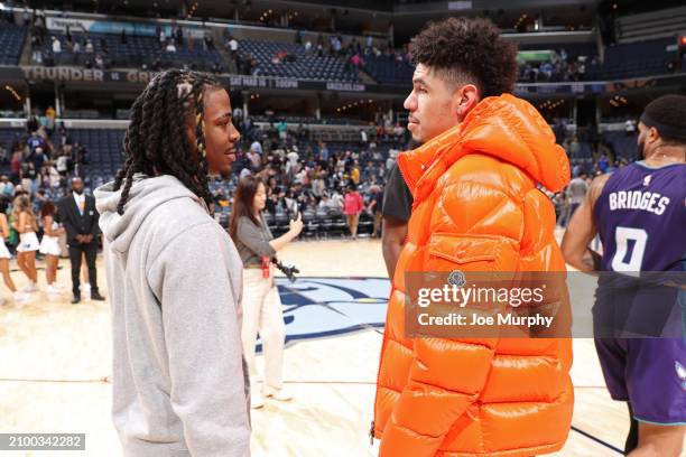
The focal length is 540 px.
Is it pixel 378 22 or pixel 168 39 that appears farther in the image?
pixel 378 22

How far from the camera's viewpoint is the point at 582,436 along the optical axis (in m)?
3.17

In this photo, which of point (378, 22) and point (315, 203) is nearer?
point (315, 203)

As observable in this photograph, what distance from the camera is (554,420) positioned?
1.31m

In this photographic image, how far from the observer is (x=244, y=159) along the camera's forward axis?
58.1 feet

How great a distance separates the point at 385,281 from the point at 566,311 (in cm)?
676

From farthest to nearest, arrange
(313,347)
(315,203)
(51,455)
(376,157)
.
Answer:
(376,157)
(315,203)
(313,347)
(51,455)

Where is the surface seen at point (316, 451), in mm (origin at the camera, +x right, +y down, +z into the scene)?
(-150, 1269, 3076)

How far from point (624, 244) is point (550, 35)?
1198 inches

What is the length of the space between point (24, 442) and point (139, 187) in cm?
291

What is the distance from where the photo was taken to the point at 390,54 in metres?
27.9

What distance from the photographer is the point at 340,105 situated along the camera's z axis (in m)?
29.9

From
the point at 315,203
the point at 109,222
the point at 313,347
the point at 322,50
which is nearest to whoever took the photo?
the point at 109,222

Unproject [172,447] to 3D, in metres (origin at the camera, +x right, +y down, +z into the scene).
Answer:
(-0.36, 0.47, 1.16)

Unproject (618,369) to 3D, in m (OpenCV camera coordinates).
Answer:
(1.13, 0.58, 2.23)

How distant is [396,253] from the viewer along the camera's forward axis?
2676mm

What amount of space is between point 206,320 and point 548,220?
31.7 inches

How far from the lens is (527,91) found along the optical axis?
2606 cm

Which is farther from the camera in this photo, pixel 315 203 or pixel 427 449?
pixel 315 203

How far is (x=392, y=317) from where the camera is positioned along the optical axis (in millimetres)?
1408

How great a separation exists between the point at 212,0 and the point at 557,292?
92.4 feet

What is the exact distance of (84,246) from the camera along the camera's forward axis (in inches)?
279

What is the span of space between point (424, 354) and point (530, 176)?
0.48 m
